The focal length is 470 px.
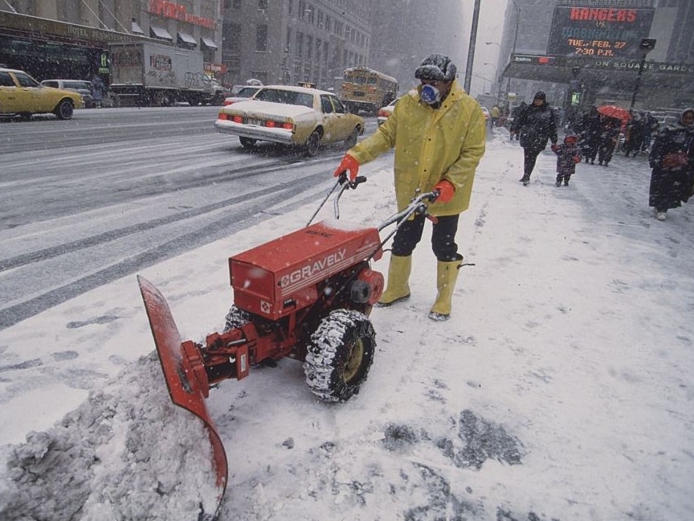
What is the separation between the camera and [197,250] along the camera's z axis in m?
5.03

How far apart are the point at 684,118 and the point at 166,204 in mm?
8618

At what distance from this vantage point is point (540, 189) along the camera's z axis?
32.7 ft

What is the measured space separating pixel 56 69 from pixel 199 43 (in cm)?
1801

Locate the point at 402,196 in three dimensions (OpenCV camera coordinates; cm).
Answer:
(45, -51, 375)

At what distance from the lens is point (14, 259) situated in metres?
4.41

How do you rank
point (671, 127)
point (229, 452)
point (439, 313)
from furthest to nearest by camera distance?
point (671, 127) → point (439, 313) → point (229, 452)

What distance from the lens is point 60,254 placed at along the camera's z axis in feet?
15.2

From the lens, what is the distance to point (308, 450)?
2377mm

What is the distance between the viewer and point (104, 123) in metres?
16.9

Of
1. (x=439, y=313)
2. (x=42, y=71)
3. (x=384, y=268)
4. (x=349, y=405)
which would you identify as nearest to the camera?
(x=349, y=405)

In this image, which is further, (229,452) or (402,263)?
(402,263)

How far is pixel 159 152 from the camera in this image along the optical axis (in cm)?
1109

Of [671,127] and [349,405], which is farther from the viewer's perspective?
[671,127]

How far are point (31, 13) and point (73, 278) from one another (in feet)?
107

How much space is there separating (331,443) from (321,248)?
3.39ft

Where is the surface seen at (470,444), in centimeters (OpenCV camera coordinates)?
(67, 100, 256)

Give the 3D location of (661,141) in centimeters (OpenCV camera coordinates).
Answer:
(520, -197, 784)

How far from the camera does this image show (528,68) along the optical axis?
1618 inches

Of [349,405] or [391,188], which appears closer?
[349,405]

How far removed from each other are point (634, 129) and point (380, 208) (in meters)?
15.2

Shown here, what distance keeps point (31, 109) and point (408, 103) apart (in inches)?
669

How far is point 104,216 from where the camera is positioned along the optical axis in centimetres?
591
